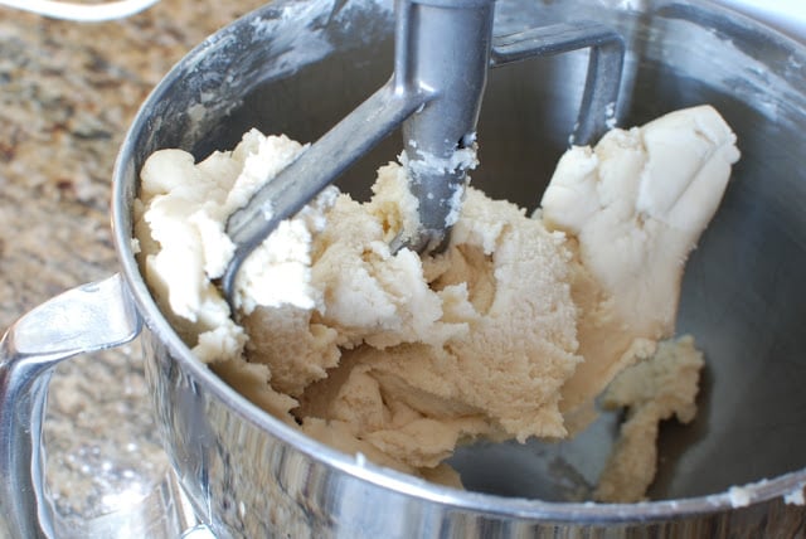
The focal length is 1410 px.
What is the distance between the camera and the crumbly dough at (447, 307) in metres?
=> It's 0.425 m away.
